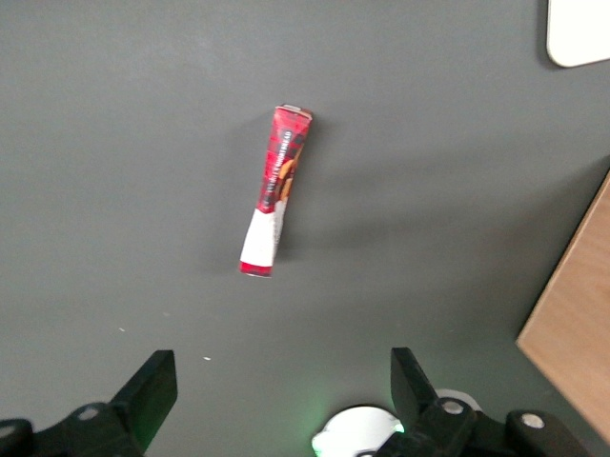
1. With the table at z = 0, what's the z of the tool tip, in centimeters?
39.2
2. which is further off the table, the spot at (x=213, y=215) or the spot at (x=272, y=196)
spot at (x=272, y=196)
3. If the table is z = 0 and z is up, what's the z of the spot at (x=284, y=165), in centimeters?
9.9
